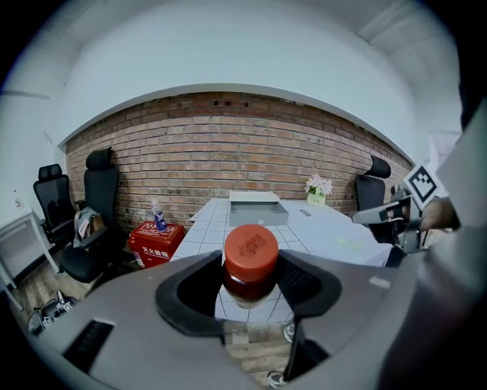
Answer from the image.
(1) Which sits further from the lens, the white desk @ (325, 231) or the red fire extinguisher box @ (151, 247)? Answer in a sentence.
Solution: The red fire extinguisher box is farther.
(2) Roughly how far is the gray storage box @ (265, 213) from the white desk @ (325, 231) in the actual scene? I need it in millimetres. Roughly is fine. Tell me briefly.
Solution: Roughly 283 mm.
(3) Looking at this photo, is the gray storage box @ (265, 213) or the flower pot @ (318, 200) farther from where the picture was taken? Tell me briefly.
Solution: the flower pot
